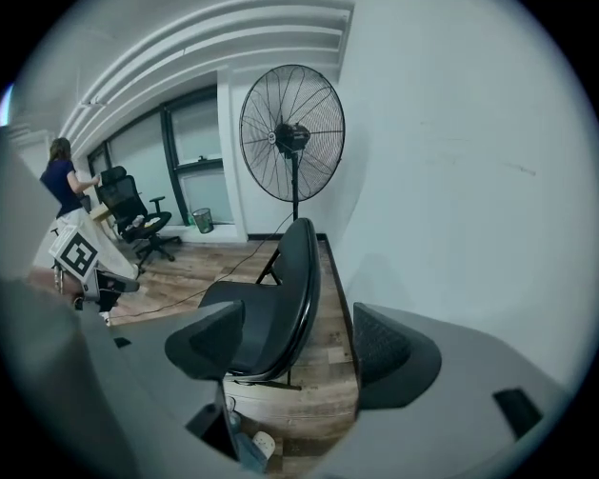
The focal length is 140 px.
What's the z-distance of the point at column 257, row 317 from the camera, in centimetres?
55.8 centimetres

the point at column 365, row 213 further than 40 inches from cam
no

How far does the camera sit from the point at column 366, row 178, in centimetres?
65.5 centimetres

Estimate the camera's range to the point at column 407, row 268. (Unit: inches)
15.4 inches

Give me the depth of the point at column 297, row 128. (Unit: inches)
26.9 inches

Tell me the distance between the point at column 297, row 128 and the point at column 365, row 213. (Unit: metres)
0.598 metres

